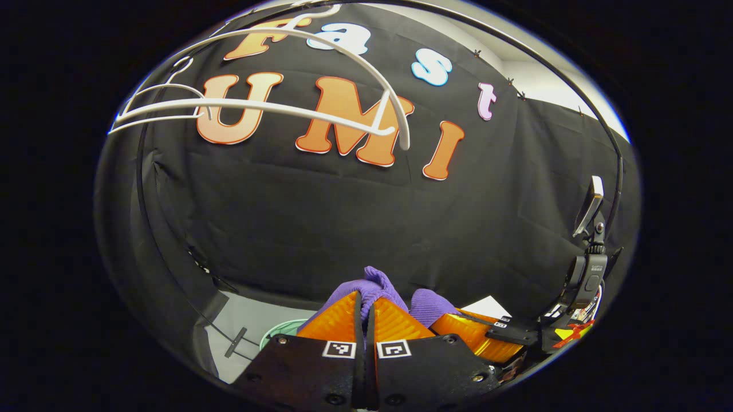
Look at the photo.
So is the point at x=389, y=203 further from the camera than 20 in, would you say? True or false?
true
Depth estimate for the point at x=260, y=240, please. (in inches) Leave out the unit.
26.8
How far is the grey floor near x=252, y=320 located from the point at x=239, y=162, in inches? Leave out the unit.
38.1
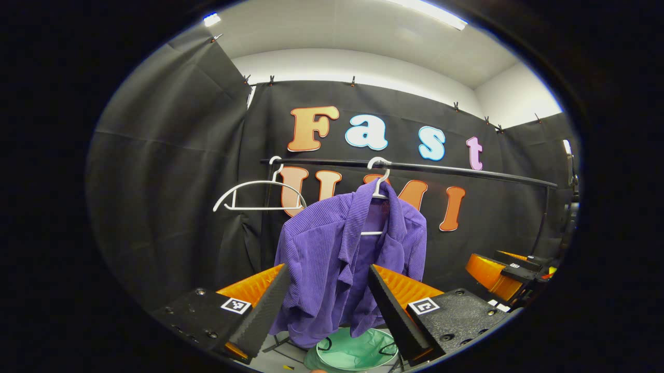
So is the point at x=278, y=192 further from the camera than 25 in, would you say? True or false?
true
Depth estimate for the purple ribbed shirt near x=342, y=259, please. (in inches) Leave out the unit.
11.9
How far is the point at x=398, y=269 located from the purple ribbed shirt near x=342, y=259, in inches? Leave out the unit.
5.7
